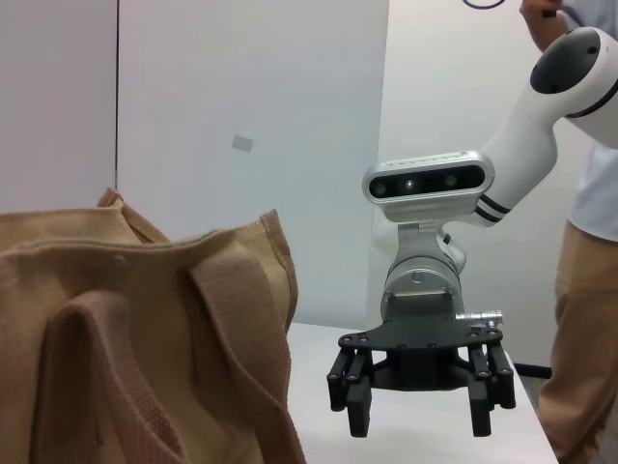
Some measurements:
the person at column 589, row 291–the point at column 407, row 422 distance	72 centimeters
